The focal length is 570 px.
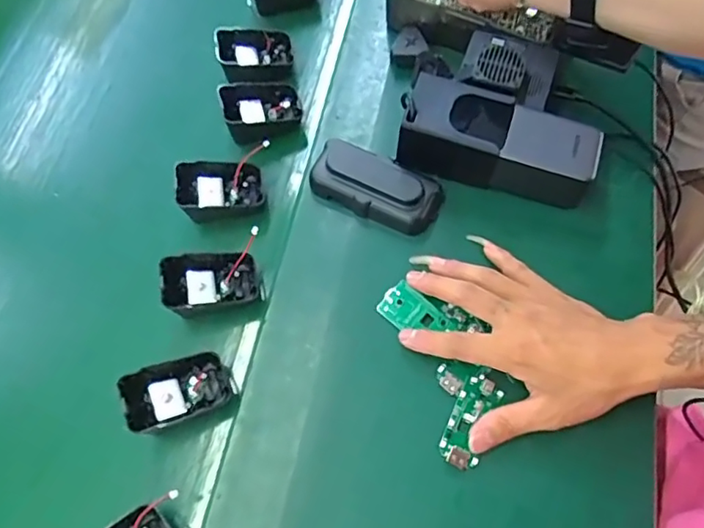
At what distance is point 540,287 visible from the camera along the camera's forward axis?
0.41 metres

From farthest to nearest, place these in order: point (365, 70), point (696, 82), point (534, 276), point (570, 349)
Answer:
point (696, 82) > point (365, 70) > point (534, 276) > point (570, 349)

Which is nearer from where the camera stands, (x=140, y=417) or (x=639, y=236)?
(x=140, y=417)

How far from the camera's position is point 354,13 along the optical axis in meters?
0.56

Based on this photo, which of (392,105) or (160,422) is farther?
(392,105)

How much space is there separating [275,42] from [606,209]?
339 millimetres

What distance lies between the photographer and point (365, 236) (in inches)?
18.23

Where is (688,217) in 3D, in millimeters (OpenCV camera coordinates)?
(474, -66, 766)

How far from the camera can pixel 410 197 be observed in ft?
1.47

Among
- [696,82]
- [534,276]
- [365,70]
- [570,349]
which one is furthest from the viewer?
[696,82]

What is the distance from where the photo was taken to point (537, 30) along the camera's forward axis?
0.52 meters

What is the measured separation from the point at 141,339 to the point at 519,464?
34.2 centimetres

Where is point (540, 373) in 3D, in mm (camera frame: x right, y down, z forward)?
(127, 73, 373)

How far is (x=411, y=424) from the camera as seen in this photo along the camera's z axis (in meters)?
0.42

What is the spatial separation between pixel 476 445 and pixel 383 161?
0.760 feet

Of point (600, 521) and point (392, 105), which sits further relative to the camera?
point (392, 105)

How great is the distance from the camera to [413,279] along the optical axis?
43.6cm

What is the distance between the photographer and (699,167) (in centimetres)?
72.4

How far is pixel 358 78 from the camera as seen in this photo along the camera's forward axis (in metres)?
0.54

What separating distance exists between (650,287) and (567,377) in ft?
0.47

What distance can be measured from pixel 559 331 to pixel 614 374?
0.04 metres

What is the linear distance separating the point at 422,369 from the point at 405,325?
0.118ft

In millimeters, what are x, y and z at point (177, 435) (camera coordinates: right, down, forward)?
(-126, 124, 421)
